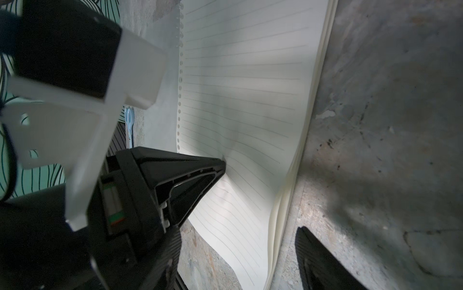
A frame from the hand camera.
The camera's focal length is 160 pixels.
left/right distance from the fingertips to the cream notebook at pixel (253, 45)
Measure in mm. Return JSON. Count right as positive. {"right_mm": 14}
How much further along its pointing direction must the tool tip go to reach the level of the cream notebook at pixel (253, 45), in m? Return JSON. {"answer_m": 0.090}
